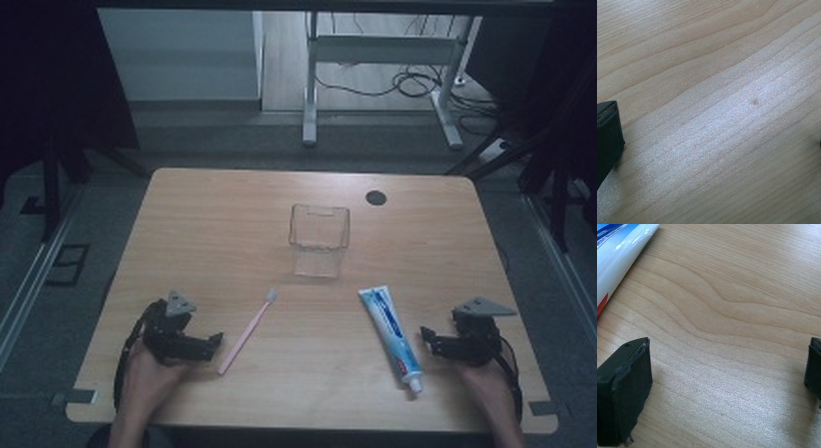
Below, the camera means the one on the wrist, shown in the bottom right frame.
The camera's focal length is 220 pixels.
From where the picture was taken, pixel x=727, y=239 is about 157 millimetres away.
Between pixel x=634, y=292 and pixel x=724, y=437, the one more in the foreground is pixel x=724, y=437.
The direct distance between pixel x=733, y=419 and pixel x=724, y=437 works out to 9 millimetres.
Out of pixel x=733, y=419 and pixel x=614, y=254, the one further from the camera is pixel x=614, y=254.
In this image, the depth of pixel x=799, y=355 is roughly 112 millimetres.
